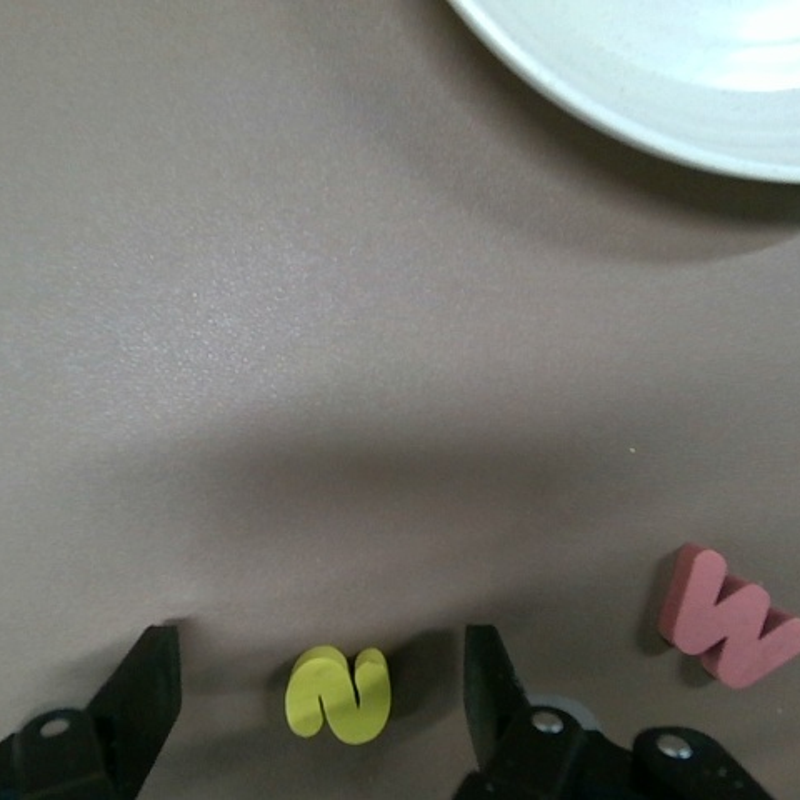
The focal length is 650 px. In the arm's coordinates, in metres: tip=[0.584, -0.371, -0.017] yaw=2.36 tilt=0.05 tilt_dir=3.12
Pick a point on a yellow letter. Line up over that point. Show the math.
Yellow letter: at (320, 687)
Going straight down, the gripper lands at: (321, 651)
Offset right in the image ~ 0.001 m
Offset up in the image ~ -0.002 m
Image right, in the arm's axes = (cos(yaw), sin(yaw)) = (cos(2.36), sin(2.36)) = (-0.710, 0.704)
Image up, in the arm's axes = (-sin(yaw), cos(yaw)) = (-0.704, -0.710)
Move = offset right * image right + offset up * image up = 0.001 * (-0.710, 0.704) + (-0.002) * (-0.704, -0.710) = (0.001, 0.002) m
New position = tip + move = (0.584, -0.371) + (0.001, 0.002) = (0.585, -0.369) m
Distance to move = sqrt(0.001**2 + 0.002**2) = 0.002 m
Lined up before the move (within 0.02 m)? 0.002 < 0.02, so yes
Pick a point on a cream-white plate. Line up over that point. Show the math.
Cream-white plate: at (769, 90)
Going straight down, the gripper lands at: (321, 651)
Offset right in the image ~ 0.108 m
Offset up in the image ~ 0.135 m
Image right, in the arm's axes = (cos(yaw), sin(yaw)) = (cos(2.36), sin(2.36)) = (-0.710, 0.704)
Image up, in the arm's axes = (-sin(yaw), cos(yaw)) = (-0.704, -0.710)
Move = offset right * image right + offset up * image up = 0.108 * (-0.710, 0.704) + 0.135 * (-0.704, -0.710) = (-0.172, -0.020) m
New position = tip + move = (0.584, -0.371) + (-0.172, -0.020) = (0.412, -0.391) m
Distance to move = sqrt((-0.172)**2 + (-0.020)**2) = 0.173 m
Lined up before the move (within 0.02 m)? 0.173 >= 0.02, so no
